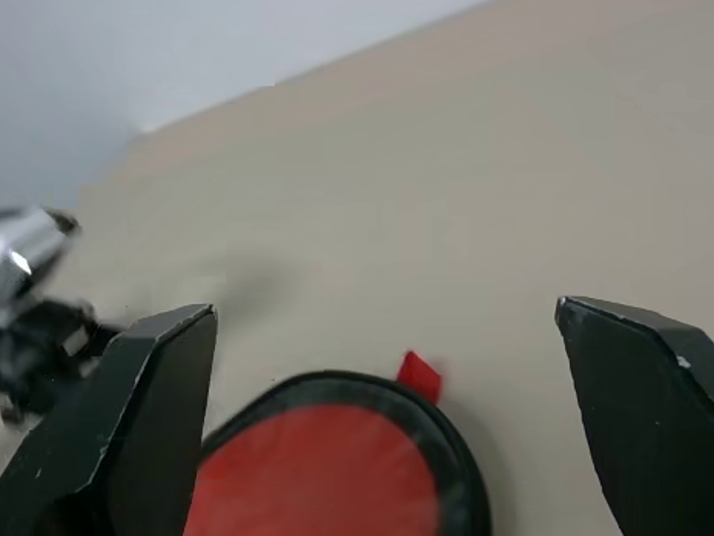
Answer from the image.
Pixel x=264, y=478 appears at a camera distance of 10.3 inches.
Pixel x=653, y=406 lies at roughly 3.1 inches from the camera.
The distance between the lens and pixel x=611, y=433 is 3.5 inches.
Between pixel x=355, y=450 and pixel x=224, y=94, the greater distance from the camera belongs to pixel x=224, y=94.
